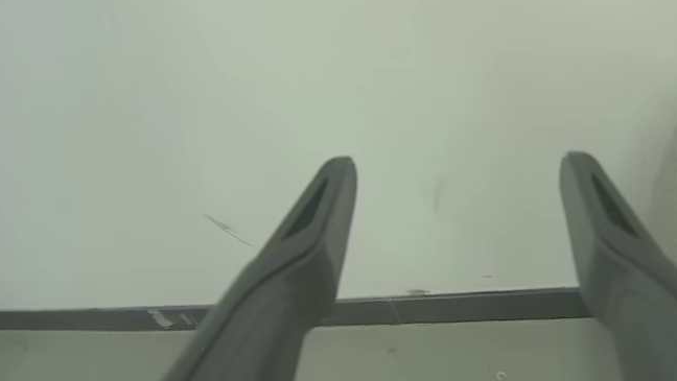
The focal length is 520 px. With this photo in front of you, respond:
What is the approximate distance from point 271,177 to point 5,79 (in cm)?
26.3

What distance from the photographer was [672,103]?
0.326m

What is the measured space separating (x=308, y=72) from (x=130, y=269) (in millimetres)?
422

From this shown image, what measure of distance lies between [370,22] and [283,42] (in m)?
0.073

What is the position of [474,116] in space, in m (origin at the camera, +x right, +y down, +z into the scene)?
(0.106, -0.057, 0.388)

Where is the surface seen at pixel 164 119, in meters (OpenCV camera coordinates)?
(-0.154, -0.065, 0.498)

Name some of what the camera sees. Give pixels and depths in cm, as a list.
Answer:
- dark skirting strip (432, 307): 57.6 cm

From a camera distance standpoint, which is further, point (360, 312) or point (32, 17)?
point (360, 312)

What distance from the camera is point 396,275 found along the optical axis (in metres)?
0.558

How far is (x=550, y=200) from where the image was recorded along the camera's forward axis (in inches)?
16.72

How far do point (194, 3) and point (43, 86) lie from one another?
205 mm

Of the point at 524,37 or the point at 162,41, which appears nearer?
the point at 524,37

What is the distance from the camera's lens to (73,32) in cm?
46.0

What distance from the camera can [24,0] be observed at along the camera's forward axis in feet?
1.488

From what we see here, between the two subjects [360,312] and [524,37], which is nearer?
[524,37]

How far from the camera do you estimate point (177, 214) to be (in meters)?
0.595

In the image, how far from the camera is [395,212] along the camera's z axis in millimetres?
492

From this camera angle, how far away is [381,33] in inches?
14.43
